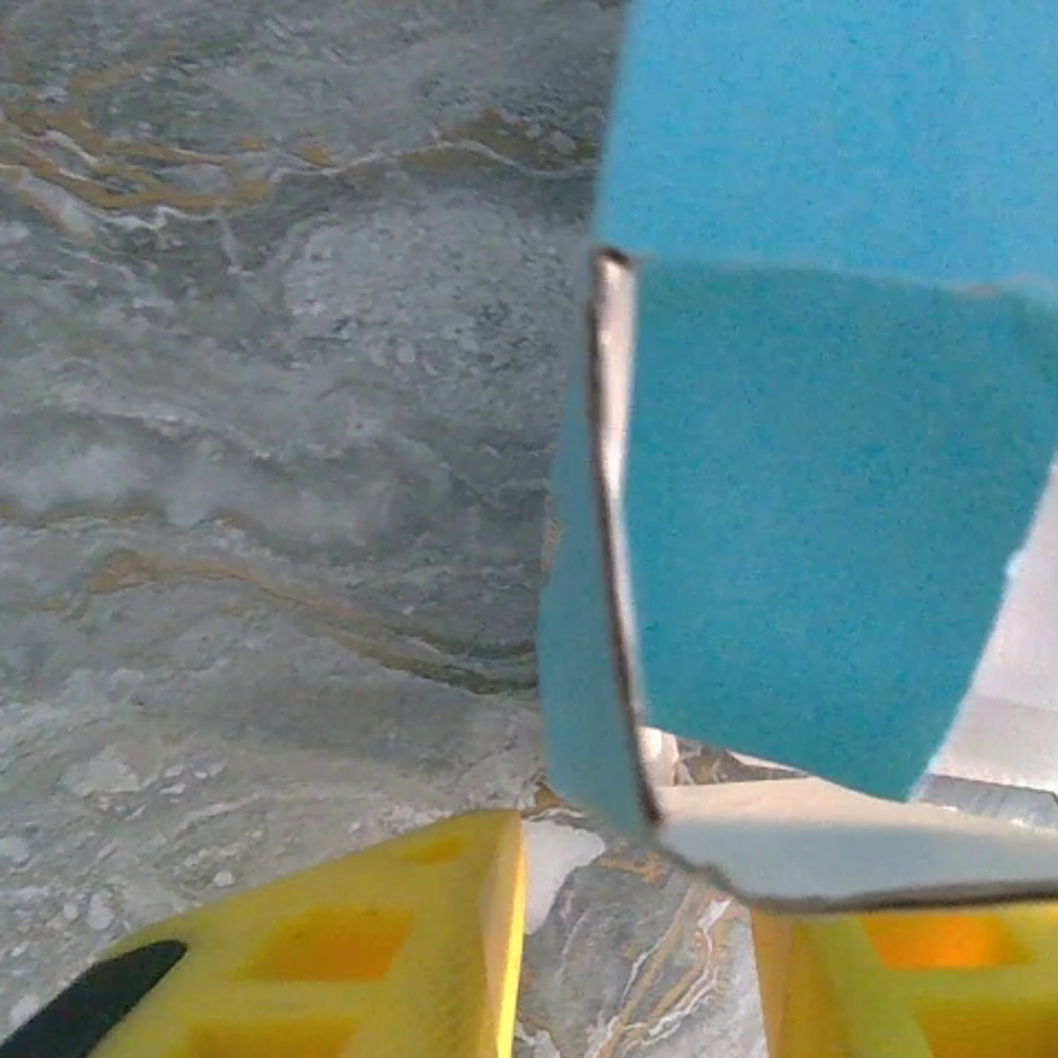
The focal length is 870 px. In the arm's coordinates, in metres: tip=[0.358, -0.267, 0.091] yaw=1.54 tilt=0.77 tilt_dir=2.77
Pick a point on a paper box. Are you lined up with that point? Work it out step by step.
Paper box: pixel (827, 373)
Spot straight below the gripper: (508, 820)
Error right in the image ≈ -0.007 m, after correcting for the viewing angle (in raw pixels, the point is right of the landing spot)
Error up in the image ≈ 0.030 m
Image right, in the arm's axes = (cos(yaw), sin(yaw)) = (cos(1.54), sin(1.54)) = (0.031, 1.000)
Image up, in the arm's axes = (-sin(yaw), cos(yaw)) = (-1.000, 0.031)
Move = error right × image right + error up × image up = -0.007 × (0.031, 1.000) + 0.030 × (-1.000, 0.031) = (-0.030, -0.006) m
Goal = tip + move = (0.358, -0.267) + (-0.030, -0.006) = (0.328, -0.273) m
Length of the move = √((-0.030)² + (-0.006)²) = 0.031 m
Lined up (within 0.02 m)? 0.031 ≥ 0.02, so no
